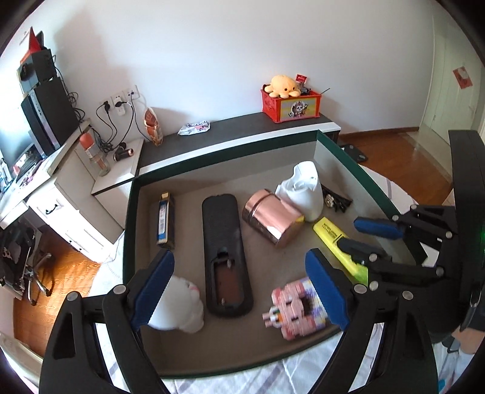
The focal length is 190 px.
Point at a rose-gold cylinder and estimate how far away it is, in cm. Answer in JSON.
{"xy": [265, 212], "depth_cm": 18.0}
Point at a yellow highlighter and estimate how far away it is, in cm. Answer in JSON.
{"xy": [324, 227], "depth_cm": 19.5}
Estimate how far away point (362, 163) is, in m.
1.310
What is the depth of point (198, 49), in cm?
76.3
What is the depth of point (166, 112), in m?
0.985
